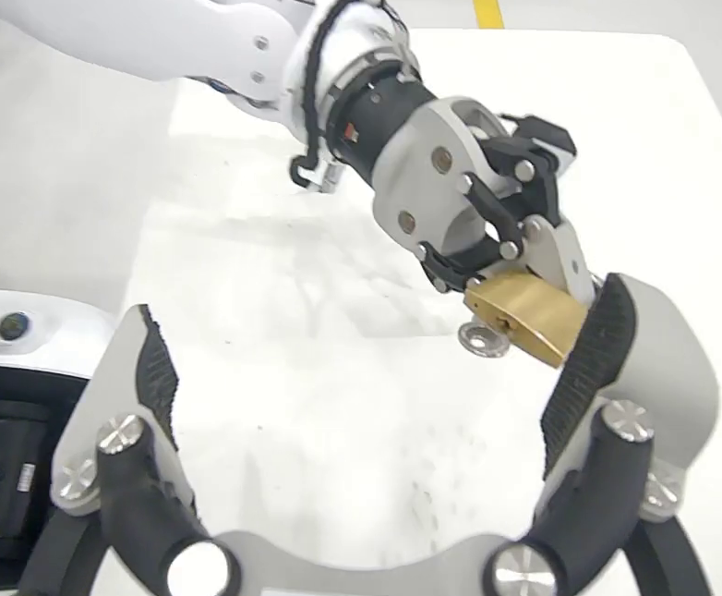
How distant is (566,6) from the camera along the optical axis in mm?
1772

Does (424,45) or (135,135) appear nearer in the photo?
(424,45)

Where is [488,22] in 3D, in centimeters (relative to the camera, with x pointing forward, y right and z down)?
(169.3, 52.7, -110.5)

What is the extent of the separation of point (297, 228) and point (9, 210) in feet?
4.520

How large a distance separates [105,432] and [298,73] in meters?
0.203

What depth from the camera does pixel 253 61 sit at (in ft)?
0.754

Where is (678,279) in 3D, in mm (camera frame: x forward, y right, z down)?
(377, 277, -17)

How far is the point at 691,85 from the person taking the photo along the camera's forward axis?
0.477 meters

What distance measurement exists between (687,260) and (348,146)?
339 millimetres

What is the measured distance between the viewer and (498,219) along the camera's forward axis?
0.179 m

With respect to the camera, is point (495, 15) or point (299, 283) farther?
point (495, 15)

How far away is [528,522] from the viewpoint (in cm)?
29.9

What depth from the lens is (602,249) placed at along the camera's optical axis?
38.9 cm

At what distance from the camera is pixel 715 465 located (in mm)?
315

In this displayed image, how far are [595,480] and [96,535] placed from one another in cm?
8.8

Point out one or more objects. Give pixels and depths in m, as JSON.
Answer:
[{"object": "brass lock", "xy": [527, 319], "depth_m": 0.166}, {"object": "key", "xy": [482, 341], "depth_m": 0.195}]

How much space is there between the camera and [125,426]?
0.267 feet

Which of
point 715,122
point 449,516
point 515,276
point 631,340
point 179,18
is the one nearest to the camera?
point 631,340
